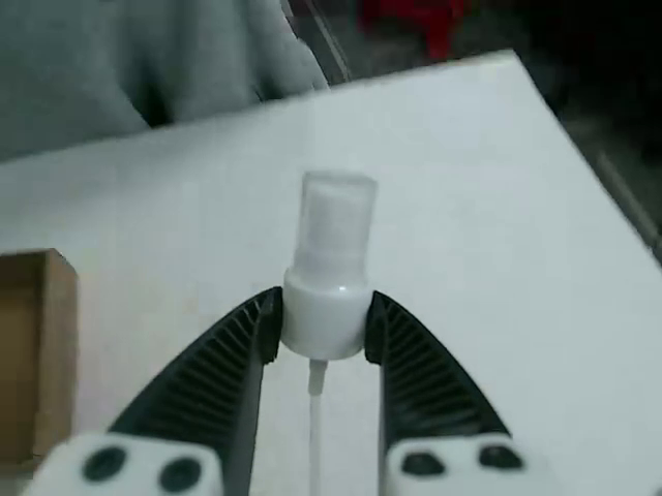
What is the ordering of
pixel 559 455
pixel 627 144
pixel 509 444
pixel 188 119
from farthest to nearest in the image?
pixel 627 144 > pixel 188 119 > pixel 559 455 > pixel 509 444

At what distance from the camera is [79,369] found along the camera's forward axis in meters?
0.398

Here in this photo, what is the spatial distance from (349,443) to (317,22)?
1.744 metres

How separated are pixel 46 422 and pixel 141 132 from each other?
33.5 centimetres

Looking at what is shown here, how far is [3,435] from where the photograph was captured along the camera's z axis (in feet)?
1.193

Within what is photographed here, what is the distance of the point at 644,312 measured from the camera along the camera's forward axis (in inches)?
18.72

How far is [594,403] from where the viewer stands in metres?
0.425

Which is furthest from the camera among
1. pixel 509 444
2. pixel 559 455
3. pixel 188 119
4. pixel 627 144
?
pixel 627 144

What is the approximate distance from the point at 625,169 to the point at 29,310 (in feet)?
5.517

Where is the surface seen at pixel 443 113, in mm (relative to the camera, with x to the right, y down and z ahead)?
(133, -174, 599)

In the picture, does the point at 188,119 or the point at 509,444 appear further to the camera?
the point at 188,119

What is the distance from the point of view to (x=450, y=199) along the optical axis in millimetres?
534

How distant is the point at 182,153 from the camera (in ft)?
1.736

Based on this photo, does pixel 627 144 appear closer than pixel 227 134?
No

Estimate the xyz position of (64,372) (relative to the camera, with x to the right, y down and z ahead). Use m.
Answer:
(-0.220, 0.099, 0.374)

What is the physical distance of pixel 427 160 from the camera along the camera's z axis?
559 mm

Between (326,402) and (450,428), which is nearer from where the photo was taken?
(450,428)

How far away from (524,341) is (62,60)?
0.510 m

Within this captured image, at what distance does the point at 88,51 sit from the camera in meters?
0.437

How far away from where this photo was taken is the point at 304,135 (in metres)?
0.555

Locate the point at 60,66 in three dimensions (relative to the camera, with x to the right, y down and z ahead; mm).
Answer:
(-262, -171, 439)

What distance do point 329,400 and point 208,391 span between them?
326mm

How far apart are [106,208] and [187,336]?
168 mm
